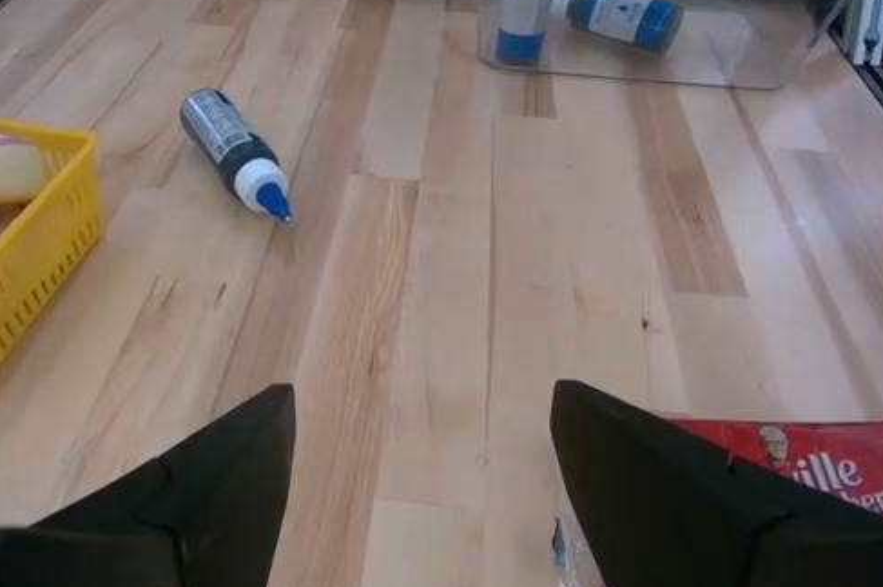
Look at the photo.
Does moving the red snack packet near <827, 471> to the image centre require increasing its x-coordinate? Answer in JSON. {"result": "no"}
As a diptych made by cutting this image in two, which panel omits the red snack packet near <827, 471>, right or left? Answer in JSON. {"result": "left"}
